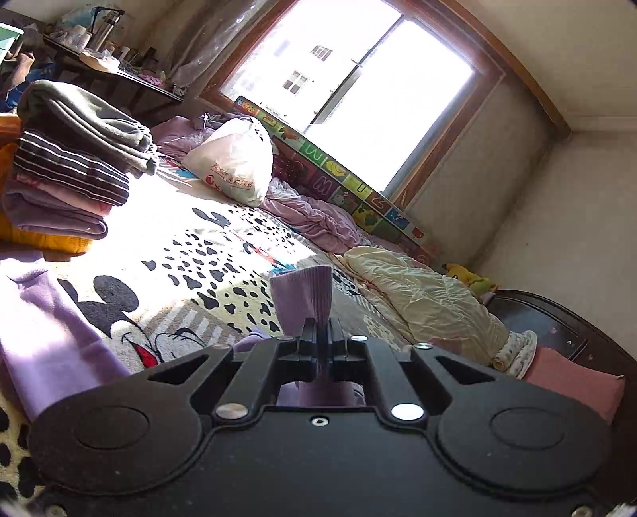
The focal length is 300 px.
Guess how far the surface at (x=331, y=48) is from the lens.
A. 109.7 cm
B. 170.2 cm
B. 170.2 cm

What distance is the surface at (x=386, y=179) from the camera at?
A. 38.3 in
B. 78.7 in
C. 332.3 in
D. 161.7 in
B. 78.7 in

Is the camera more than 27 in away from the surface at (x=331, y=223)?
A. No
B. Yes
B. Yes

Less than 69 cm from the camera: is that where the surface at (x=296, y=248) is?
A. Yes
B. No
B. No

